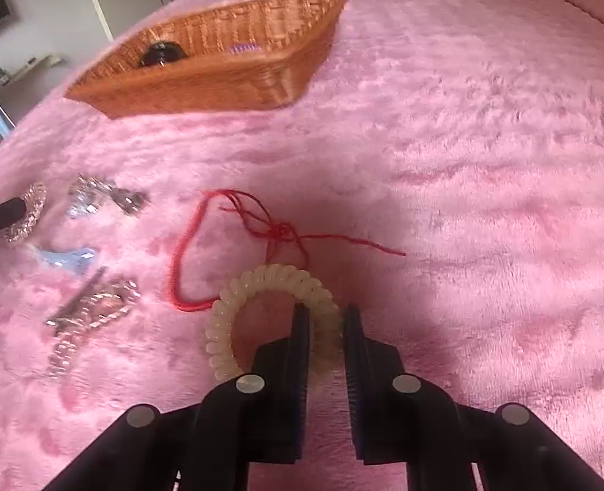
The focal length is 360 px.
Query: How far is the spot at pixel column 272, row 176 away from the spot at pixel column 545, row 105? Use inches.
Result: 9 inches
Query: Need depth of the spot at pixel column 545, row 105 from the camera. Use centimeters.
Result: 21 centimeters
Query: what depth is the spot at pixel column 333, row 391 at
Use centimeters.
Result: 13 centimeters
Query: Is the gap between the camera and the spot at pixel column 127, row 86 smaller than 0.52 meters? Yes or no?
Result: Yes
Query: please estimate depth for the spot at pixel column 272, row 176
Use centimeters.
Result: 21 centimeters
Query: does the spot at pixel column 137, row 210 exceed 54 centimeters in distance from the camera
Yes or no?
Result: No
